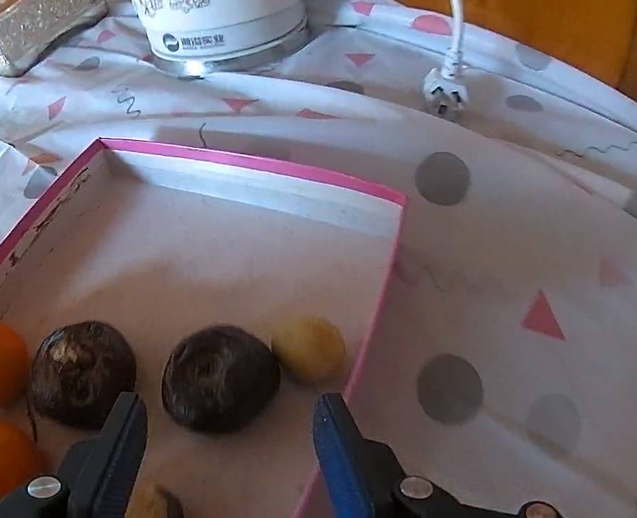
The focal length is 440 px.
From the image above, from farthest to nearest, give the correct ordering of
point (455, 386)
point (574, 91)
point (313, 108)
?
point (574, 91), point (313, 108), point (455, 386)

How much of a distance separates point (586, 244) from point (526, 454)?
12.5 cm

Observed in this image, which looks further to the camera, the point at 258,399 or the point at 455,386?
the point at 455,386

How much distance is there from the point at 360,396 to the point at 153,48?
0.344m

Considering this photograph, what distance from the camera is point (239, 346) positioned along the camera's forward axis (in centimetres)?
15.7

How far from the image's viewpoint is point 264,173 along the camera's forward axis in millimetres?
218

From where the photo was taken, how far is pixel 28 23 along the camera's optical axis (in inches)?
14.91

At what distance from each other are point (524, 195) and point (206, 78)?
24.9 centimetres

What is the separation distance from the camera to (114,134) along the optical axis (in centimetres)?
27.9

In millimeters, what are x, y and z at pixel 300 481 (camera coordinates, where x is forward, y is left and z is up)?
(147, 4, -82)

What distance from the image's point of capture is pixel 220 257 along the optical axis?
0.693ft

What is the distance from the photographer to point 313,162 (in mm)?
244

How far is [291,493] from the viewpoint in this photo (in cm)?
14.4

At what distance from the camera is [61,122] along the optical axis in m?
0.309

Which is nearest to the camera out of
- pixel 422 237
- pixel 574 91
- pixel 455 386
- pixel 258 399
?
pixel 258 399

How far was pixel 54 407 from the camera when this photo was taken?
0.467ft

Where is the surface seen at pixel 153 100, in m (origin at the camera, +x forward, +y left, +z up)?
(0.301, 0.120, 0.123)

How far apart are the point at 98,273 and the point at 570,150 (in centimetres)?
31.3

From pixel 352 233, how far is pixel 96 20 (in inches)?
19.25

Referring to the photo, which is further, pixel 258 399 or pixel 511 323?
pixel 511 323

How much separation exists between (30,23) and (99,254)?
1.277ft

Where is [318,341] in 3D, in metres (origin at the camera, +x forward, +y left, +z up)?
(0.161, 0.000, -0.030)

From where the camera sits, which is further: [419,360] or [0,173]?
[0,173]
